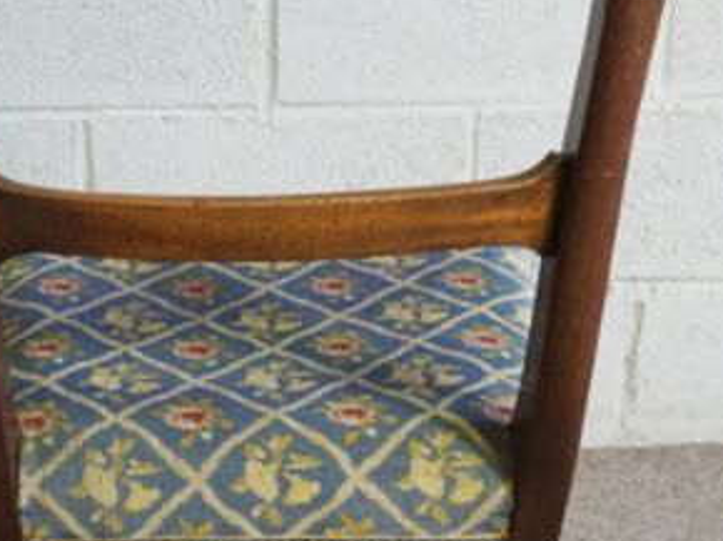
The spot at pixel (342,417) closer than 200 centimetres to the lens? Write 1 for yes and 0 for no.
Answer: 1
Where along the depth axis is the concrete block located at (277,155), counting from the camera? Roughly is fine. Write numbers in words.
Answer: two hundred nineteen centimetres
Which is more close to camera, the spot at pixel (150,145) or the spot at pixel (21,477)?
Answer: the spot at pixel (21,477)
